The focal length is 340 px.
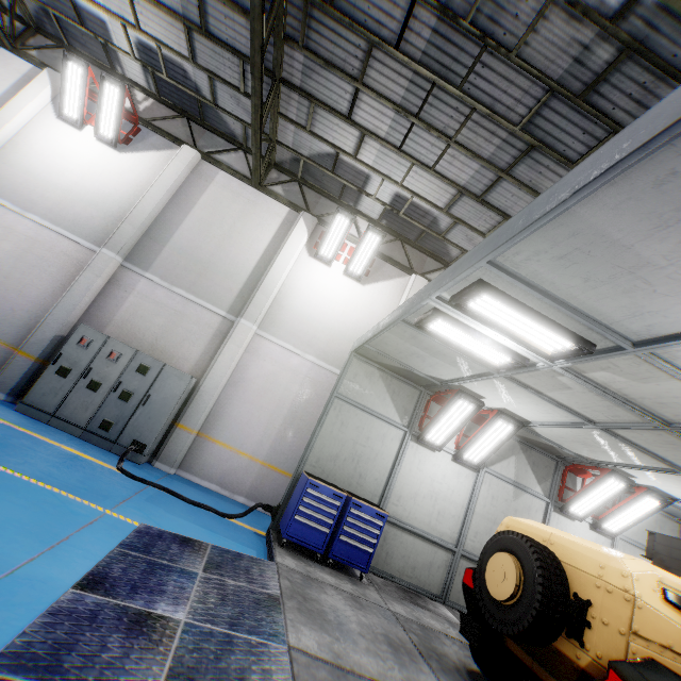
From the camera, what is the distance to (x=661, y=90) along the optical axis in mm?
5508

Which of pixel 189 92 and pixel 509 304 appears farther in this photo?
pixel 189 92

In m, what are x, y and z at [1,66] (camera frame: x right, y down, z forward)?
(-9.37, -7.58, 9.41)

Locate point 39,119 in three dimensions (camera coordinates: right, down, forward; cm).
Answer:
(-825, -606, 934)

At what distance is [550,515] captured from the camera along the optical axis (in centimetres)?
816

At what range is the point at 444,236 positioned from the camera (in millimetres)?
10531

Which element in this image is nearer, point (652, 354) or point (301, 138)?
point (652, 354)

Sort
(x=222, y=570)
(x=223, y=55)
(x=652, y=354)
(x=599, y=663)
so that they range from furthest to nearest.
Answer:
(x=223, y=55), (x=222, y=570), (x=652, y=354), (x=599, y=663)

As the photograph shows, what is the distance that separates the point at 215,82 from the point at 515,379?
1030 cm

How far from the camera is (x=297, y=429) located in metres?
9.15

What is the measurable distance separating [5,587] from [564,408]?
23.5 feet

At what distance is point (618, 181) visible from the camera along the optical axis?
225 cm

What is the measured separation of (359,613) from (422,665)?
963 mm

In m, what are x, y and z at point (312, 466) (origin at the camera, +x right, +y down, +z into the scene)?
(-0.59, 2.66, 7.17)

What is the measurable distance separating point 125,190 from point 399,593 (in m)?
11.8

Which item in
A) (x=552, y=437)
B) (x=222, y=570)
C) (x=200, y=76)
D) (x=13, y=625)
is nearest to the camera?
(x=13, y=625)

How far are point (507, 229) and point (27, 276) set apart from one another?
35.1ft

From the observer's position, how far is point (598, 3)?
496 centimetres

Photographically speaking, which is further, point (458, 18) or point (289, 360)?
point (289, 360)

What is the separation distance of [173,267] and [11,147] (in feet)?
17.1

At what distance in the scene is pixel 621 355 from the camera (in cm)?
380

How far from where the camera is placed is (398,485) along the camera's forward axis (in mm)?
7512

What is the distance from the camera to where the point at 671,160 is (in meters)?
2.02
